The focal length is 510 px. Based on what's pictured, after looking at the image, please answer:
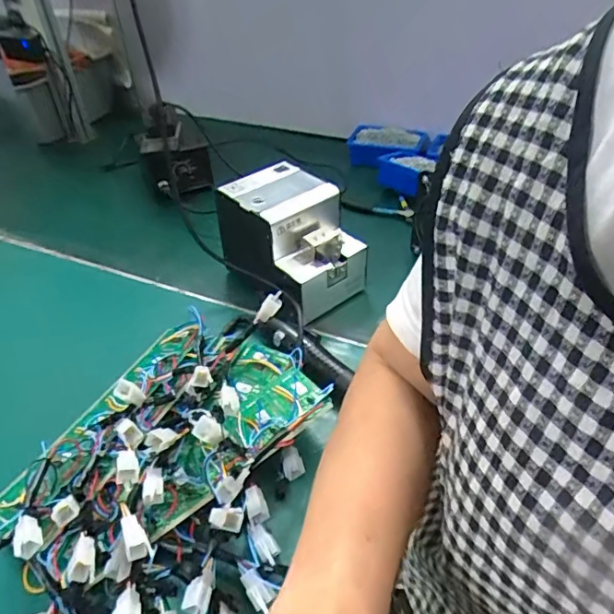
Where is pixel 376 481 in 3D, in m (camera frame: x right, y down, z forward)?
(0.037, 0.093, 0.273)

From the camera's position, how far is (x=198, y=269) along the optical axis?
0.81 m

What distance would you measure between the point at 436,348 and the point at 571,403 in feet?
0.34

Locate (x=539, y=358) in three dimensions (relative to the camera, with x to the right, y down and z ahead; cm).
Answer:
(9.8, 2.2, 21.7)

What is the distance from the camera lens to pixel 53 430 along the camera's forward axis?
44.32 inches

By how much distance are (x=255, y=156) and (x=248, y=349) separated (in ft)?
2.15

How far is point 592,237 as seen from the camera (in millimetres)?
202

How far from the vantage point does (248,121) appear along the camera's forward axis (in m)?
1.14

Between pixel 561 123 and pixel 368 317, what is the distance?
22.04 inches

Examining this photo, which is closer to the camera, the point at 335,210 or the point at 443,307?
the point at 443,307

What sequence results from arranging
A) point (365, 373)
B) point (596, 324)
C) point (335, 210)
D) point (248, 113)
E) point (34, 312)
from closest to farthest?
point (596, 324), point (365, 373), point (335, 210), point (34, 312), point (248, 113)

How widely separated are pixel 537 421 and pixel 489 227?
0.09 m

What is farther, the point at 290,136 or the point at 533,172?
the point at 290,136

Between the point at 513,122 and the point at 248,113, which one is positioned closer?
the point at 513,122

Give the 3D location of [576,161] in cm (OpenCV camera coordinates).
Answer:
(11.1, -6.0, 21.1)

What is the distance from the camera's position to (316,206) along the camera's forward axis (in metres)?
0.69

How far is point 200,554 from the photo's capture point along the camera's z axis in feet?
1.53

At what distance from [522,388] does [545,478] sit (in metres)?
0.04

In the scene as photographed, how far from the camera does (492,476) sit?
0.780ft

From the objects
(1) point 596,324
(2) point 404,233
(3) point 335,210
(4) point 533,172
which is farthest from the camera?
(2) point 404,233

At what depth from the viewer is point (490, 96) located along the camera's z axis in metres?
0.26

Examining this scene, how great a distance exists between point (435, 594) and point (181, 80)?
72.6cm

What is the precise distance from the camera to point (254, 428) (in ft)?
1.73
